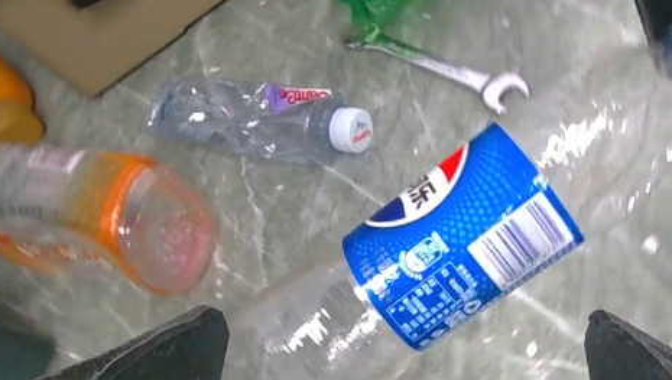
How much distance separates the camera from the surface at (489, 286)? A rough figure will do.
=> 22 centimetres.
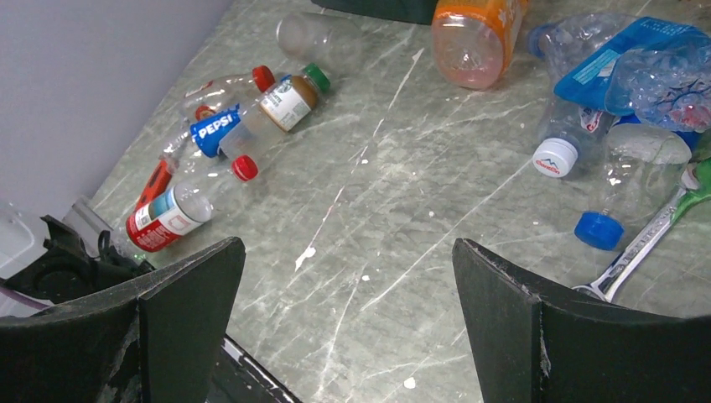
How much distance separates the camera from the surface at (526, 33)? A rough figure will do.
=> 42 centimetres.
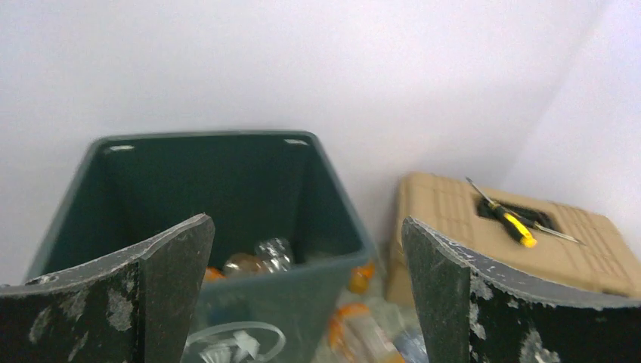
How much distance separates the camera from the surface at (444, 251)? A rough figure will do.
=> 10 centimetres.
